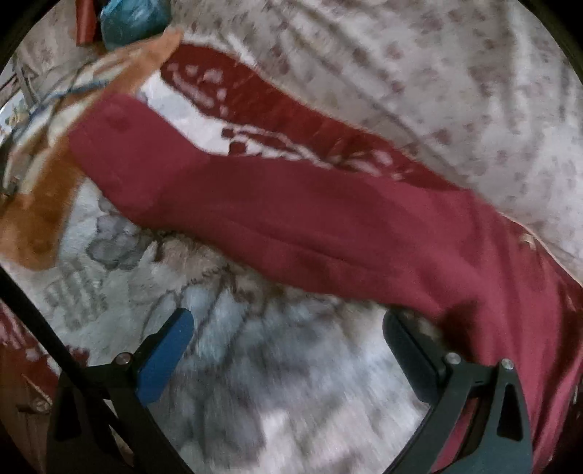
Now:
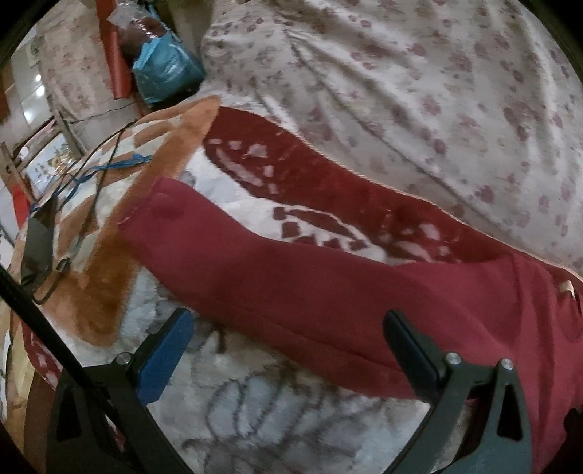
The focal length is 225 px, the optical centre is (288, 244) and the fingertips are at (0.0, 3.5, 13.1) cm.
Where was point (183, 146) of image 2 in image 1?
[141, 69]
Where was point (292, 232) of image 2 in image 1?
[239, 150]
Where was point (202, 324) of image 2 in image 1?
[141, 239]
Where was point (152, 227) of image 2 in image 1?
[101, 137]
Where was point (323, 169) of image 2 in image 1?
[276, 98]
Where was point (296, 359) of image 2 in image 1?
[245, 262]
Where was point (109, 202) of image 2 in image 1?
[62, 122]
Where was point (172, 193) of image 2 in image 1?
[124, 107]
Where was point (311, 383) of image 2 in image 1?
[253, 287]
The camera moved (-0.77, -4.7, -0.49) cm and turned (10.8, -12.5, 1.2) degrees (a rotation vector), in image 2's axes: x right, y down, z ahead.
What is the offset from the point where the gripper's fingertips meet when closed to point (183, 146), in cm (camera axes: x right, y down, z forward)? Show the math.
Same point in image 1: (141, 69)
Lens distortion: too large to triangulate
Estimated depth ≈ 24.2 cm
Right of the camera ≈ -13.3 cm
Down from the camera ≈ -12.4 cm
From the fingertips = (right, down, depth) - fingertips = (-13.3, -12.4, 24.2) - (0.0, 3.5, 13.1) = (-13.3, -15.9, 11.1) cm
Between the fingers? no
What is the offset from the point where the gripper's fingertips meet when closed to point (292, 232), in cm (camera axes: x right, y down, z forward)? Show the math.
Same point in image 1: (239, 150)
Lens distortion: too large to triangulate
Estimated depth ≈ 27.1 cm
Right of the camera = (x - centre x) * depth / focal length = (292 - 288) * 27.1 / 225 = 0.5 cm
Down from the camera = (y - centre y) * depth / focal length = (232 - 244) * 27.1 / 225 = -1.4 cm
From the fingertips = (right, down, depth) - fingertips = (0.5, -1.4, 27.1) - (0.0, 3.5, 13.1) = (0.5, -4.9, 14.0) cm
Between the fingers? no
